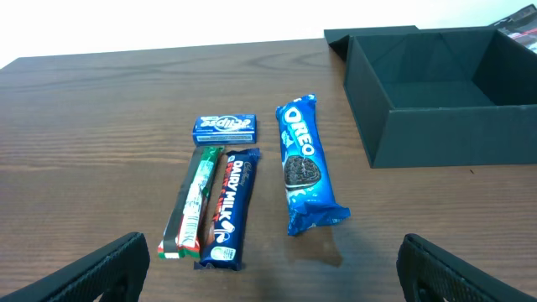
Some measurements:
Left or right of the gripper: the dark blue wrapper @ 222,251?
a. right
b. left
b
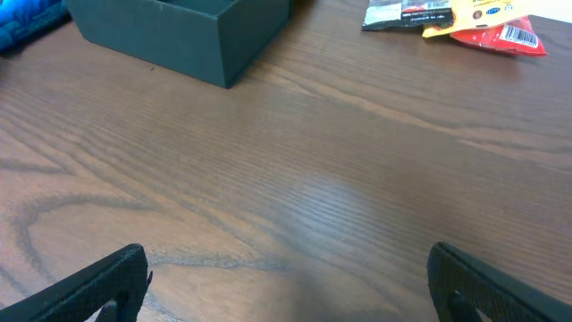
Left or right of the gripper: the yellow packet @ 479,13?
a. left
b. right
b
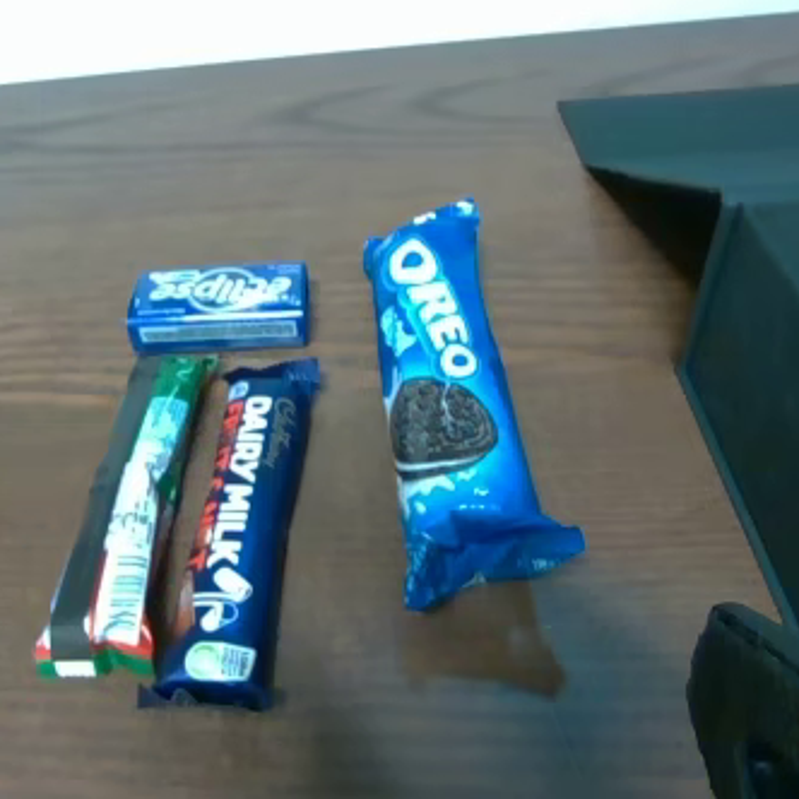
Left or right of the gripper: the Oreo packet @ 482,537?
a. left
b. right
b
